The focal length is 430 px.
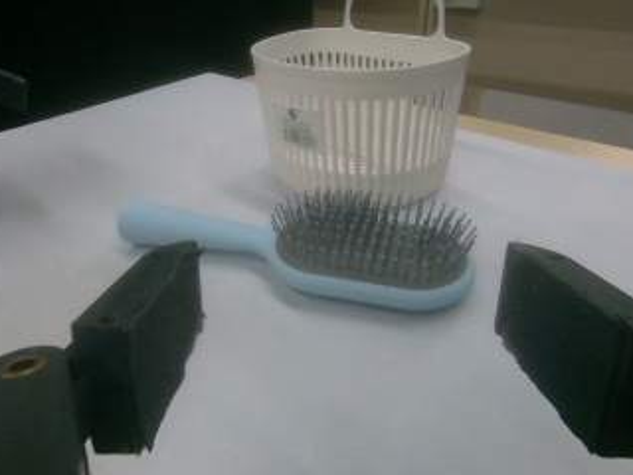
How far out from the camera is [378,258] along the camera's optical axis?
0.228m

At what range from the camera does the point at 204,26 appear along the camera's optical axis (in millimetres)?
767

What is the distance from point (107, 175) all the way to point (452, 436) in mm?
359

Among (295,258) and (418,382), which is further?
(295,258)

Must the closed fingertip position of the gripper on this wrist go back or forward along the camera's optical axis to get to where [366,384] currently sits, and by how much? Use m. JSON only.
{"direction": "forward", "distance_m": 0.083}

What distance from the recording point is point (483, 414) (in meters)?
0.181

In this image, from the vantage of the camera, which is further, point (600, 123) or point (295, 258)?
point (600, 123)

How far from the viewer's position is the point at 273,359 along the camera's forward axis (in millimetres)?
210

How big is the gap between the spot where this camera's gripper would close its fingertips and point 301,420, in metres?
0.100

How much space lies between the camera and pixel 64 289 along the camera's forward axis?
0.260 m

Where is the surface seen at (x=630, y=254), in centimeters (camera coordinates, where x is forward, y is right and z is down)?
(26.4, 19.2, 1.0)

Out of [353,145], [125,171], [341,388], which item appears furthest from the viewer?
[125,171]

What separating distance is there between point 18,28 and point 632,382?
0.715 m

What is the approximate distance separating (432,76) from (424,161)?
0.202 feet

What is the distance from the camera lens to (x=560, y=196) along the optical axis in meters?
0.323

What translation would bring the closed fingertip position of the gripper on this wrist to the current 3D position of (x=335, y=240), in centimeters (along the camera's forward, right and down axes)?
(12.4, 0.3, -0.5)

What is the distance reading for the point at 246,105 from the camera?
0.543 metres

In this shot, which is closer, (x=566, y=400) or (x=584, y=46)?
(x=566, y=400)

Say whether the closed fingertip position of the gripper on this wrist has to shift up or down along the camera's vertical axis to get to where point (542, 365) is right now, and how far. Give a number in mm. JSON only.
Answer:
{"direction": "down", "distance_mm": 19}

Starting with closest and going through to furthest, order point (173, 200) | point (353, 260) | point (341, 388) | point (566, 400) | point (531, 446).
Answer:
point (566, 400) < point (531, 446) < point (341, 388) < point (353, 260) < point (173, 200)

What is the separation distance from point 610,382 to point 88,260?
0.294 metres

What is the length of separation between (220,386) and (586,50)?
170.6 cm

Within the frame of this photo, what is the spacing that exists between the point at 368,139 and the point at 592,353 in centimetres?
22.3

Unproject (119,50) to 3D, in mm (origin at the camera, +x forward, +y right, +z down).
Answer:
(658, -305, -290)

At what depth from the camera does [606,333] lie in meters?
0.069

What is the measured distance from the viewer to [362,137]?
0.282 meters

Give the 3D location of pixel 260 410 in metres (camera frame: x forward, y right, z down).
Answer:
(0.187, -0.025, 0.076)
